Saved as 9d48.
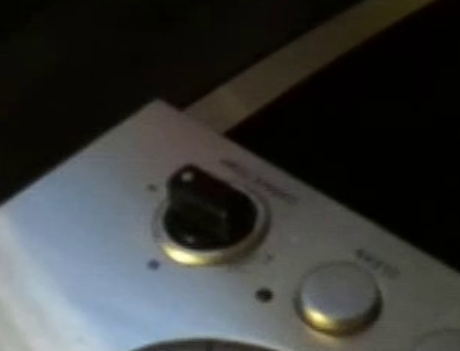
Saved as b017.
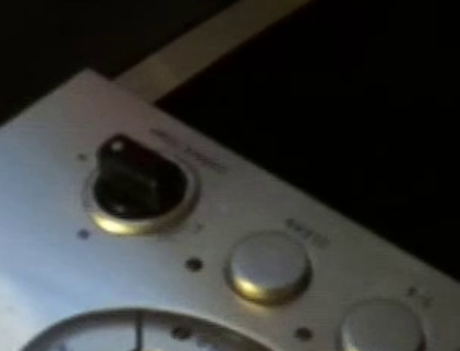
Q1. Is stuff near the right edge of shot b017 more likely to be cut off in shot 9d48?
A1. yes

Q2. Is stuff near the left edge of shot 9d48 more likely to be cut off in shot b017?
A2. yes

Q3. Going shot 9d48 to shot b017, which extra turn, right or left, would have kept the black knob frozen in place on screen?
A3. left

